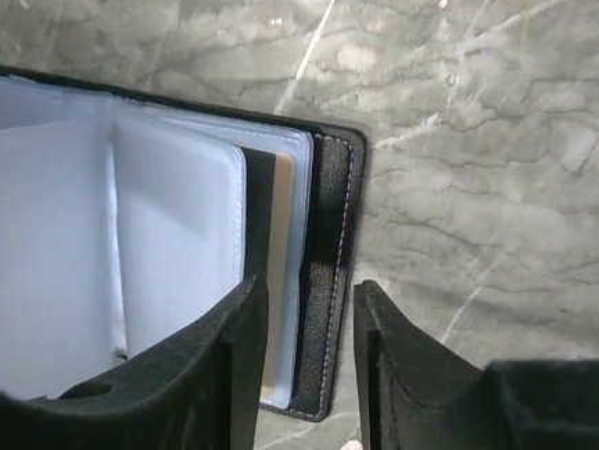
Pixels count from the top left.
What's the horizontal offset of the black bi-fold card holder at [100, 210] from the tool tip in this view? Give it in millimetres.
68 millimetres to the left, roughly.

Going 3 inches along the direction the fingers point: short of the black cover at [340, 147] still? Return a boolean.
false

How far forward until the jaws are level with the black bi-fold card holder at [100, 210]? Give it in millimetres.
Approx. 28 millimetres.

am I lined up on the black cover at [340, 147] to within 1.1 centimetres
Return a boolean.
false

